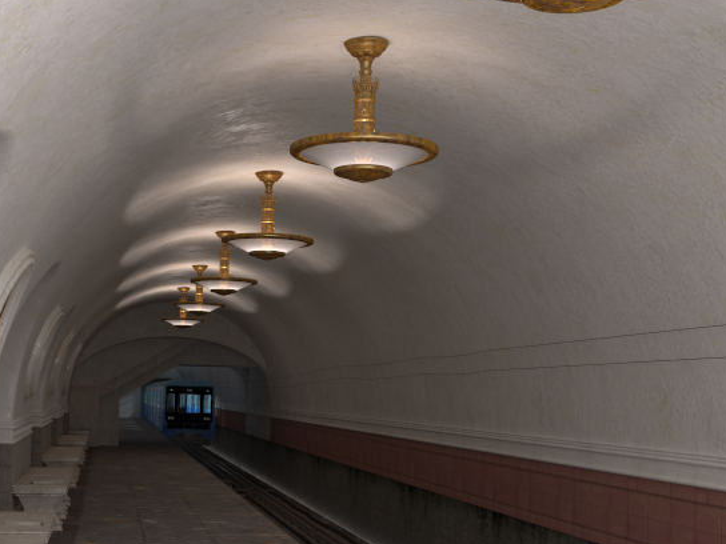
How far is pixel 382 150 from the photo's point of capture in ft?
25.7

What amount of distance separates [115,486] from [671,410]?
1176cm

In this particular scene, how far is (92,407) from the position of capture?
32482 mm

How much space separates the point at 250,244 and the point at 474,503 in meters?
4.57

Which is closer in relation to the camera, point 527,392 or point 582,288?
point 582,288

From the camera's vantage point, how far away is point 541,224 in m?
10.7

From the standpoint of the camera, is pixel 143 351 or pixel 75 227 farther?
pixel 143 351

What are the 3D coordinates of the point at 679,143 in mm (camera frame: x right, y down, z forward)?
(2028, -818, 7971)

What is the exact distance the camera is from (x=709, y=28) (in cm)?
672

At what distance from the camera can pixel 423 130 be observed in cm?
1029

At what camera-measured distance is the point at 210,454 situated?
48.7 metres

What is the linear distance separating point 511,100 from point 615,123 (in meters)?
0.87

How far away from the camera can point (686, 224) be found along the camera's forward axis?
340 inches

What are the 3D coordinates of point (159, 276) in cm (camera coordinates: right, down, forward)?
(-406, 8, 2348)

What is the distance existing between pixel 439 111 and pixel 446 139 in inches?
26.0

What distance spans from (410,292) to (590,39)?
846 centimetres

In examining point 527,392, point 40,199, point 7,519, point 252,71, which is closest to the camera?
point 40,199

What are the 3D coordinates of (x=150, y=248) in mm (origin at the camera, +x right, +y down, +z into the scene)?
(-3209, -360, 17740)

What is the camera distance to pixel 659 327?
971 cm

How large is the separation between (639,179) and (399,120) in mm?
2301

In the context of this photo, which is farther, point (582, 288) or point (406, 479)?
point (406, 479)

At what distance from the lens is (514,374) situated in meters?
13.2

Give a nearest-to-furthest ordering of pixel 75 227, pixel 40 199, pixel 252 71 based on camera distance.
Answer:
pixel 40 199 < pixel 252 71 < pixel 75 227
